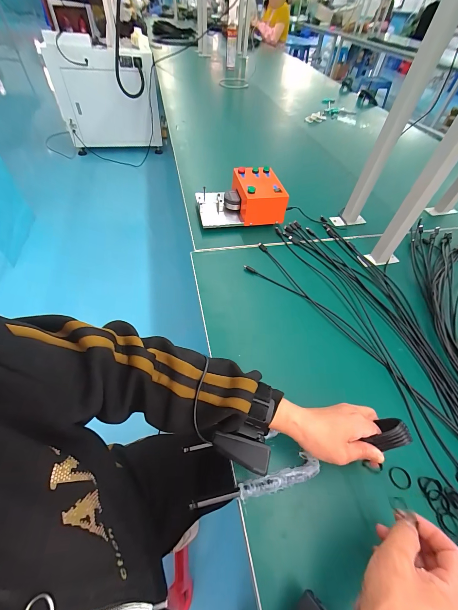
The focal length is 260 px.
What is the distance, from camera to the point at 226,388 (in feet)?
1.030

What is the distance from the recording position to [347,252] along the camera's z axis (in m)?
0.645

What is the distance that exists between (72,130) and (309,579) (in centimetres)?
289.4

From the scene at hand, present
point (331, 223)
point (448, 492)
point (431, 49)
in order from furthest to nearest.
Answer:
1. point (331, 223)
2. point (431, 49)
3. point (448, 492)

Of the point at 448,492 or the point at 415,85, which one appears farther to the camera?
the point at 415,85

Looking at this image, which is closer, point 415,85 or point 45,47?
point 415,85

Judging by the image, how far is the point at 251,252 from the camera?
0.622 meters

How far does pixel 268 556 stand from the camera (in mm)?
301

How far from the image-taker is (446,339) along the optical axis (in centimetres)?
47.3

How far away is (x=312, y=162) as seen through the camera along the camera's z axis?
4.620 ft

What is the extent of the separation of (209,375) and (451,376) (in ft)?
1.389

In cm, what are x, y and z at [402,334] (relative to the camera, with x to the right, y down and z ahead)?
(32.7, 5.5, 48.9)

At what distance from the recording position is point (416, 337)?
484 mm

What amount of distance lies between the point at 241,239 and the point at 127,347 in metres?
0.435

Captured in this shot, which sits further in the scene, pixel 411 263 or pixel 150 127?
pixel 150 127

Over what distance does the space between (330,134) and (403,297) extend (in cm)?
112.3

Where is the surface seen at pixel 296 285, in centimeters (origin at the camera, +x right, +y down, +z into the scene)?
(14.5, -4.1, 55.7)

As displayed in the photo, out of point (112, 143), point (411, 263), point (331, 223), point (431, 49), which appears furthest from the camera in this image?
point (112, 143)

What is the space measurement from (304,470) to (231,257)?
0.434m

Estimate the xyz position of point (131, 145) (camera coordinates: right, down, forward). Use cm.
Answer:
(-90.0, -147.2, 238.6)

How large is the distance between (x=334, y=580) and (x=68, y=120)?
2.890 meters

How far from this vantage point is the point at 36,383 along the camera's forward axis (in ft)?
0.656

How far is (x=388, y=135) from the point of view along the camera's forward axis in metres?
0.565
